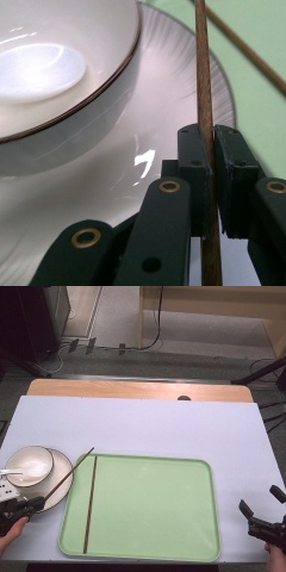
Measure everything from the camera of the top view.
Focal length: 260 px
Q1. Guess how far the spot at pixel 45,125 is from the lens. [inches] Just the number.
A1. 3.3

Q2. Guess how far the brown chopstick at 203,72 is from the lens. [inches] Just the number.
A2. 4.8

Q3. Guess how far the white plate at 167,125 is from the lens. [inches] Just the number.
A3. 6.4

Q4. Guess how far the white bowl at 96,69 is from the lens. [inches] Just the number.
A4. 6.3

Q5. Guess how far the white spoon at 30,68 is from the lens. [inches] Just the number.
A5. 6.1

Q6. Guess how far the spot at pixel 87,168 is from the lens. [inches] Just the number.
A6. 6.0

